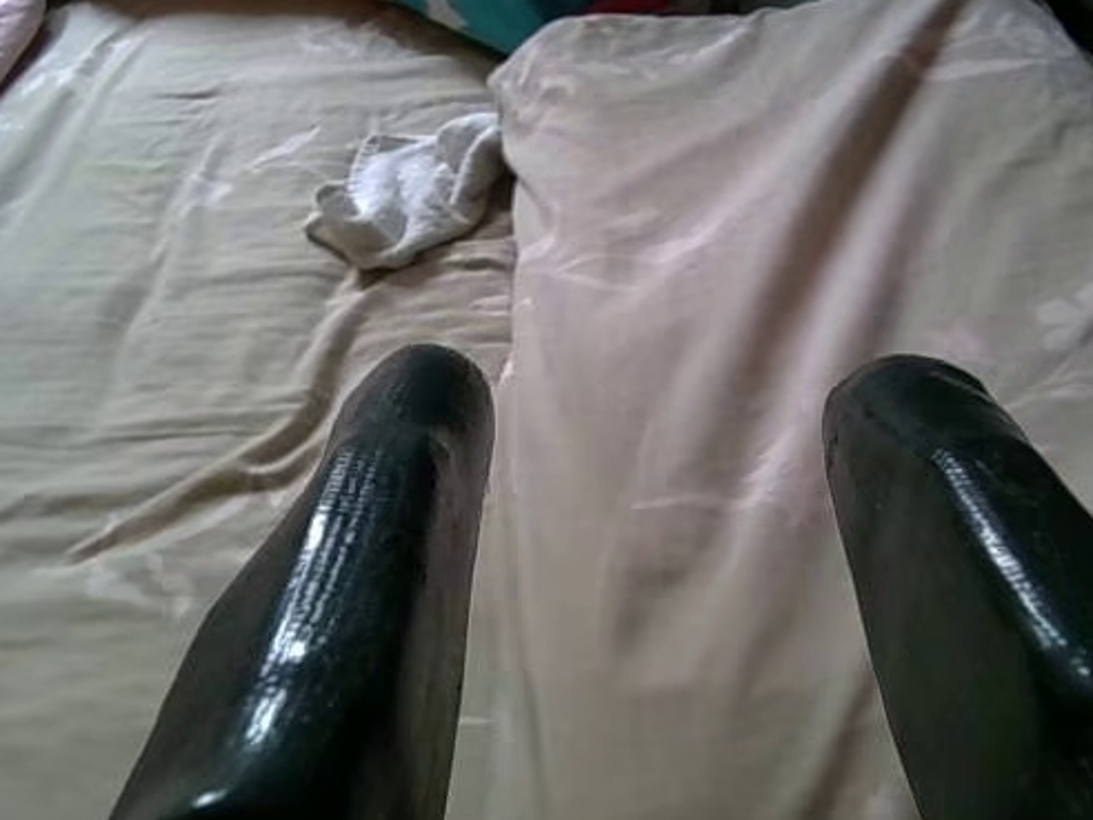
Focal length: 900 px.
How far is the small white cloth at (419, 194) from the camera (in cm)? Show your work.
Physical span ≈ 14.7 cm
Edges: (309, 218), (498, 177)
Apparent span = √((498 − 309)² + (218 − 177)²) = 193 px
Distance from the camera = focal length × physical span ÷ apparent span = 900 × 14.7 ÷ 193 = 68.5 cm
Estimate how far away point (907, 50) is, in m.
0.57
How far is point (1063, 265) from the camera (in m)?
0.41
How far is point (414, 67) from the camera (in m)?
0.84
